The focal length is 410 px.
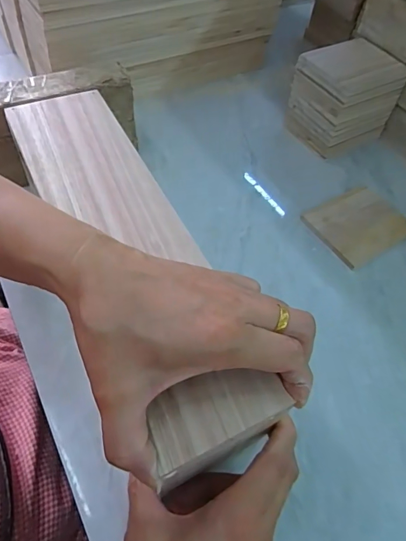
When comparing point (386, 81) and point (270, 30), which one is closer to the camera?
point (386, 81)

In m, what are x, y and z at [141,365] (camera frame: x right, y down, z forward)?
(-0.031, 0.048, 0.207)

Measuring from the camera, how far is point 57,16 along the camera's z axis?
44.3cm

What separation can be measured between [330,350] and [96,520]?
9.58 inches

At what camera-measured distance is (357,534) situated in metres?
0.306

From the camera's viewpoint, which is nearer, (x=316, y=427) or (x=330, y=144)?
(x=316, y=427)

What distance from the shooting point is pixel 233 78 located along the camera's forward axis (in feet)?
2.129

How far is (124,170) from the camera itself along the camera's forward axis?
1.105 ft

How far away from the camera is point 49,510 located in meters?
0.337

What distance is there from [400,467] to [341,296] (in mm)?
162

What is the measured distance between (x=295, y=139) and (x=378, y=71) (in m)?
0.126

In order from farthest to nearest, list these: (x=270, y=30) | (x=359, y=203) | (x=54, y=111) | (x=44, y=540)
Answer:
1. (x=270, y=30)
2. (x=359, y=203)
3. (x=54, y=111)
4. (x=44, y=540)

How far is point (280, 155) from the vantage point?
1.801 feet

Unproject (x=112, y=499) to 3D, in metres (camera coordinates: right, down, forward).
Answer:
(-0.068, 0.173, 0.310)

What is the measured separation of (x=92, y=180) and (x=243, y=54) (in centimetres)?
42.7

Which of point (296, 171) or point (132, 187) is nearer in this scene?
point (132, 187)

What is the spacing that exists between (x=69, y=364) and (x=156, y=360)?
0.599 ft

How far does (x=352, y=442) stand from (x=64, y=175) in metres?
0.326

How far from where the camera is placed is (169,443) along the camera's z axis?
0.223 meters

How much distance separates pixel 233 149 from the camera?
54.6 centimetres

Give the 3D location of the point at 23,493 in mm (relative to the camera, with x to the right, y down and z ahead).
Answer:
(-144, 180, 331)

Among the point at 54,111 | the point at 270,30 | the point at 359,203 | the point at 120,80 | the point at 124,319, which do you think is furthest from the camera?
the point at 270,30

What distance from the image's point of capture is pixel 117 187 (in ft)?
1.064
